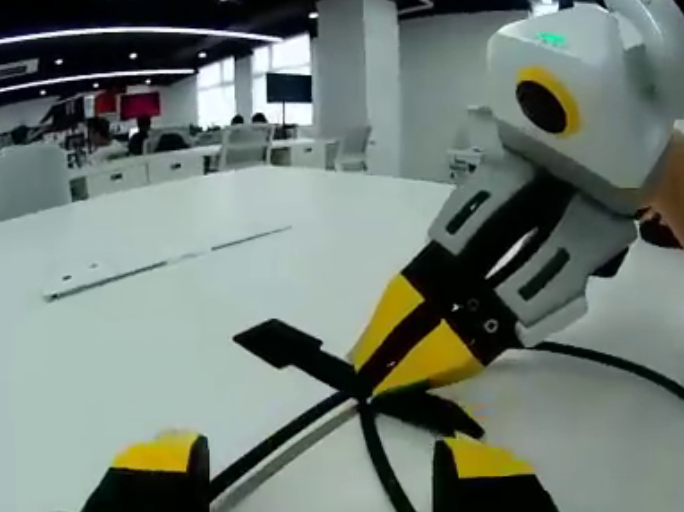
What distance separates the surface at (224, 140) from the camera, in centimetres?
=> Approximately 241.1 centimetres
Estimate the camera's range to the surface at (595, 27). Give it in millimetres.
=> Approximately 91 millimetres
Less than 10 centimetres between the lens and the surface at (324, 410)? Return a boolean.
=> False
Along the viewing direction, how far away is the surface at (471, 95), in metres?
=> Approximately 4.352 metres
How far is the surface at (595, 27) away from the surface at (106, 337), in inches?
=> Approximately 11.9 inches
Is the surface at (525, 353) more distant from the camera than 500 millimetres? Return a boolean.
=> False
